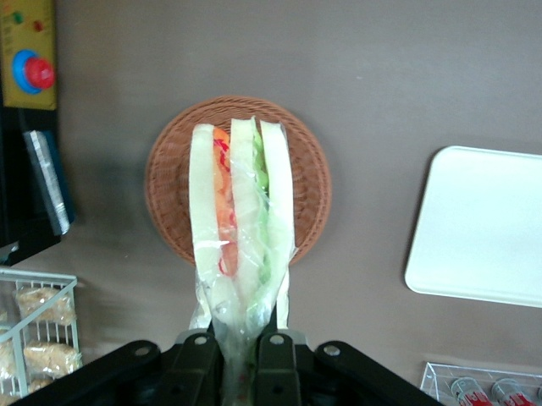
The image puts the point at (23,247) at a depth of 49 centimetres.
Of the point at (6,161) and the point at (150,83), the one in front from the camera's view is the point at (6,161).
The point at (324,74) has a depth from the camera of 51 centimetres.
The depth of the point at (489,233) is 56 centimetres.
